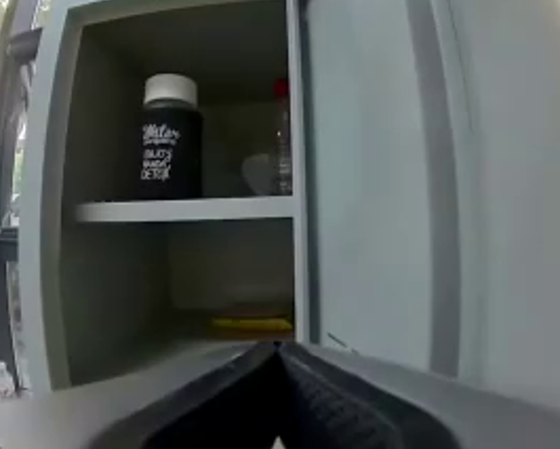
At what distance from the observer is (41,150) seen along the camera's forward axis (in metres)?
0.26

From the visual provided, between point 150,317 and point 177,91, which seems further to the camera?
point 150,317

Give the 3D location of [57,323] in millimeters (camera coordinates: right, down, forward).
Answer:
(-223, 104, 281)

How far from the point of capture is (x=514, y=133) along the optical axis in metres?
0.10

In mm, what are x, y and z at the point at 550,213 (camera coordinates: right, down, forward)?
(87, -1, 85)

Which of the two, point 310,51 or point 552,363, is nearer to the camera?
point 552,363

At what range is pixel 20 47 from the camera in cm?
97.7

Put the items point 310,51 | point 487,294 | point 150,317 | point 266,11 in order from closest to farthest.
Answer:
1. point 487,294
2. point 310,51
3. point 266,11
4. point 150,317

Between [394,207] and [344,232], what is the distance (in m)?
0.07

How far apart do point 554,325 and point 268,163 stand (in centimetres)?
51.0

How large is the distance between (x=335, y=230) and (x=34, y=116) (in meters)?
0.31

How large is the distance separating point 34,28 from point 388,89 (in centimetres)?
157.9

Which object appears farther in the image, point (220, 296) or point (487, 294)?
point (220, 296)

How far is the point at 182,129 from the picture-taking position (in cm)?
34.5

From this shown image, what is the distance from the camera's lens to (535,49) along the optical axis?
80 millimetres

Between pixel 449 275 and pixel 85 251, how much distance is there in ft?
1.20

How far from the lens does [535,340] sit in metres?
0.09

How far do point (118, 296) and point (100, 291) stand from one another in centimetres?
5.3

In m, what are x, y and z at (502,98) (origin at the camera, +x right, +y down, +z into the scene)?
(0.082, -0.045, 0.097)

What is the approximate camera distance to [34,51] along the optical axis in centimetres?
99.9

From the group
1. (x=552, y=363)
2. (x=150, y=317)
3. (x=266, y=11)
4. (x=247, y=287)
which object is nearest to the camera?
(x=552, y=363)

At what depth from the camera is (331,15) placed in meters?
0.21

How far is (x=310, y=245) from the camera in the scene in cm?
25.4
